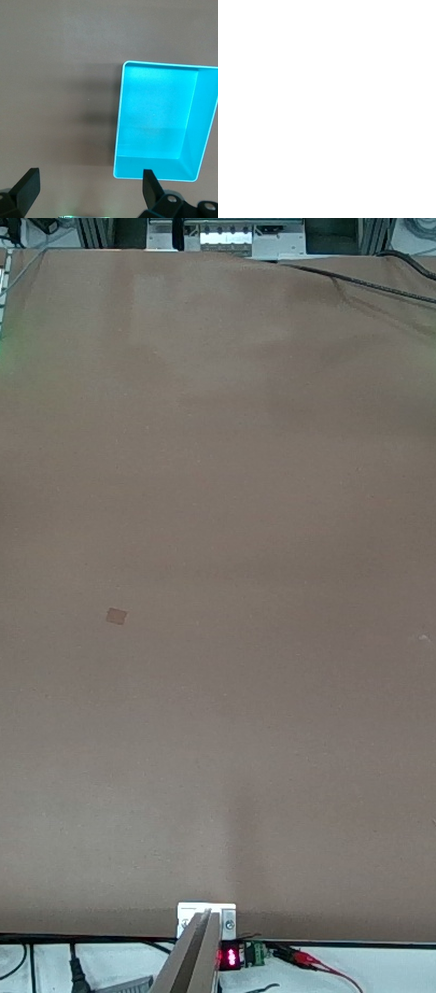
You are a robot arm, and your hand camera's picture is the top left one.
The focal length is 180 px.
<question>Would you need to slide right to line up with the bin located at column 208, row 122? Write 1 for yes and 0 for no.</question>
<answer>1</answer>
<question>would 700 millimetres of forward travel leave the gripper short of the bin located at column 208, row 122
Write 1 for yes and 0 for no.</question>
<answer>0</answer>
